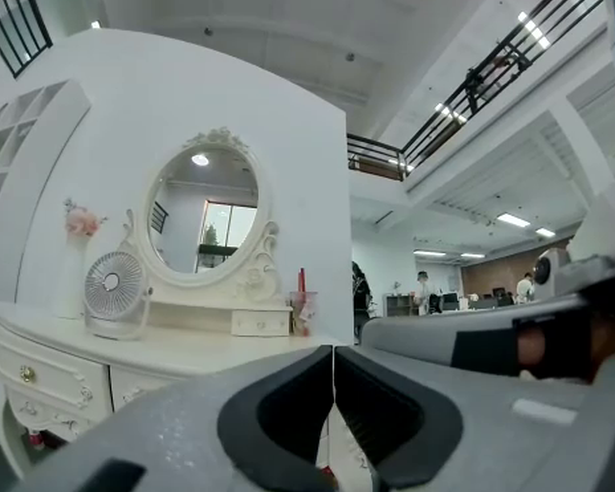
Operator: Given pixel column 391, row 100 and pixel column 365, row 287, return the one farther from the camera. Reply in plain English.
Robot: It would be pixel column 391, row 100.
Operator: I'm trying to figure out if pixel column 359, row 305 or pixel column 383, row 345 is closer to the camera. Which? Reply in plain English.
Robot: It's pixel column 383, row 345.
Operator: is pixel column 369, row 80 behind pixel column 449, row 104 depth-wise
Robot: yep
Operator: Pixel column 365, row 287 to pixel column 391, row 100, how far? Reply in plain English.
Robot: It comes to 395 centimetres.
Operator: Pixel column 389, row 251 to pixel column 359, row 305, how far? Reply in plain English.
Robot: Around 206 centimetres.
Operator: Tell me the distance from the camera to pixel column 389, row 251. Reply in plain English.
Robot: Its depth is about 421 centimetres.
Operator: Estimate the true distance between pixel column 383, row 345 and pixel column 449, row 104. Reply in plain English.
Robot: Somewhere around 377 centimetres.
